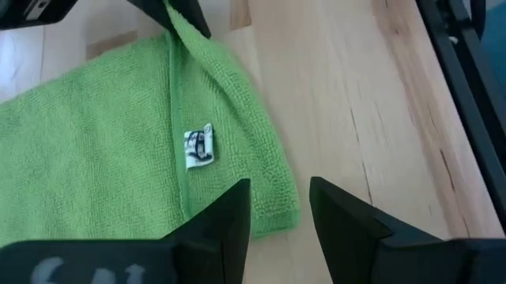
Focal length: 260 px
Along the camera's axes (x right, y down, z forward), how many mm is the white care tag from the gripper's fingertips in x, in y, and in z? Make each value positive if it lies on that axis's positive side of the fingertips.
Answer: (-43, -13, 42)
